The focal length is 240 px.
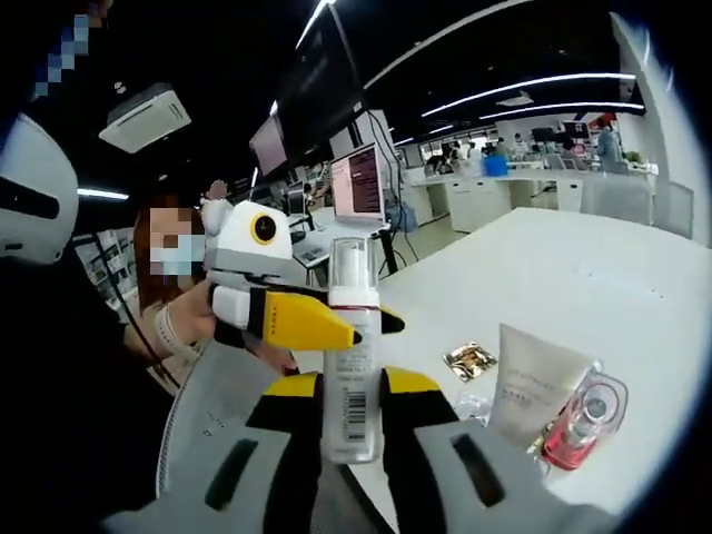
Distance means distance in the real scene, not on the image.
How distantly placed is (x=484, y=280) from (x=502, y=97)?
5.597m

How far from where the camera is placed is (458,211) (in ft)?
9.186

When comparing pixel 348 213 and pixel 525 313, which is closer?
pixel 525 313

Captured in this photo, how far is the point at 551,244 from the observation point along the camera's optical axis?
1.682 feet

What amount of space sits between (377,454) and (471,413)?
20.3 cm

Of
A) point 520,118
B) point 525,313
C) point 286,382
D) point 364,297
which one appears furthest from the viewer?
point 520,118

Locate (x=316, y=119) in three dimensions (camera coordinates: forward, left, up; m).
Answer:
(0.575, 0.108, 0.426)

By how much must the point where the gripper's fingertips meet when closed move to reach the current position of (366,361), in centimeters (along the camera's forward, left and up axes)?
(-2.4, 0.5, 1.1)

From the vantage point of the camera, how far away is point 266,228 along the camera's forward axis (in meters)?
0.190

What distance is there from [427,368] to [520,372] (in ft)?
0.781

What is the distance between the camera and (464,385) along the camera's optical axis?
26.1 centimetres

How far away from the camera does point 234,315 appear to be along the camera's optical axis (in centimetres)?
11.8

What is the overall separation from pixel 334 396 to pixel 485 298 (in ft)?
1.393

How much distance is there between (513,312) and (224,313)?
43.7 centimetres

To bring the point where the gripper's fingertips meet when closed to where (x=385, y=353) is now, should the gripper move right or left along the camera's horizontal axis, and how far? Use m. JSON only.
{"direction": "right", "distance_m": 0.042}

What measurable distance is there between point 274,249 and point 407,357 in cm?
27.1

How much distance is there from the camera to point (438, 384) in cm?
28.0

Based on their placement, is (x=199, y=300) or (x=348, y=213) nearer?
(x=199, y=300)

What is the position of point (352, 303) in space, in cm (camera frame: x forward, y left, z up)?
(11.5, 0.1, -1.8)

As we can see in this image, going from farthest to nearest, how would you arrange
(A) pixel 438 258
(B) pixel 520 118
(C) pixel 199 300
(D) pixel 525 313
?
(B) pixel 520 118
(A) pixel 438 258
(D) pixel 525 313
(C) pixel 199 300

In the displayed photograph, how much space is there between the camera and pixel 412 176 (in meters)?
3.555

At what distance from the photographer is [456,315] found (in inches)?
16.04

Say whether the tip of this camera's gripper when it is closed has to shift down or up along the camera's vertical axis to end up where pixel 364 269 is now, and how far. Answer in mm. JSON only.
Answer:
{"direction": "up", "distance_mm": 54}

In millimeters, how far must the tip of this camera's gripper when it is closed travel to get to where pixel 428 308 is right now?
361

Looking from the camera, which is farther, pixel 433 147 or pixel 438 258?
pixel 433 147

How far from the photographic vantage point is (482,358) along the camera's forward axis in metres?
0.290

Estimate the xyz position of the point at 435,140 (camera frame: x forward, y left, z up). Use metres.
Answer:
(4.711, -1.921, 2.976)
